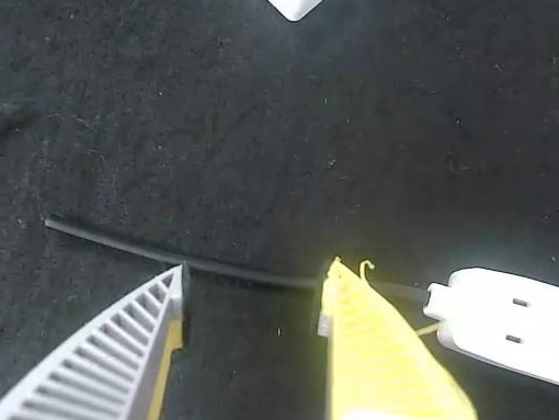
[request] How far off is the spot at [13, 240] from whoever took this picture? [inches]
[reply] 6 inches
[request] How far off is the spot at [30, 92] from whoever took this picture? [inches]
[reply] 7 inches
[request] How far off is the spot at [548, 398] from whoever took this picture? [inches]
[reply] 7 inches
